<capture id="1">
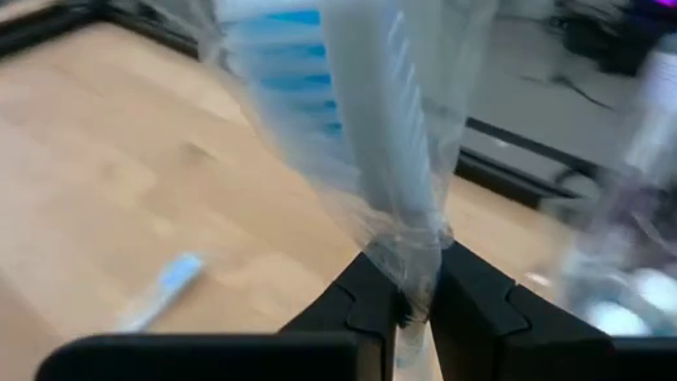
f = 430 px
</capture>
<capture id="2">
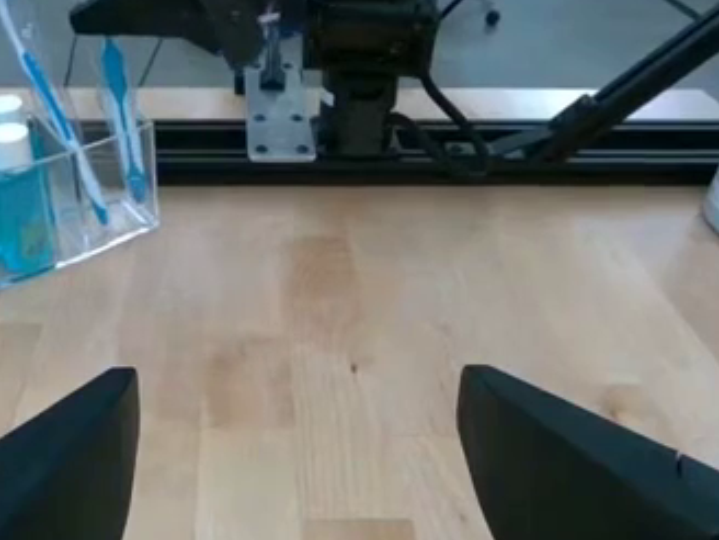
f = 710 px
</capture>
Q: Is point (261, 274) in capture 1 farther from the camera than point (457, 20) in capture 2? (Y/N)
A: N
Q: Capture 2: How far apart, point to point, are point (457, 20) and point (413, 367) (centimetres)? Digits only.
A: 328.5
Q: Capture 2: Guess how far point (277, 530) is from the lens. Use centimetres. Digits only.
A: 30.4
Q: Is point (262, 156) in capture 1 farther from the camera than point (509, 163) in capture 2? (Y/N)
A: N
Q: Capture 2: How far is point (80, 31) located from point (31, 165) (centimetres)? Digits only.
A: 8.1
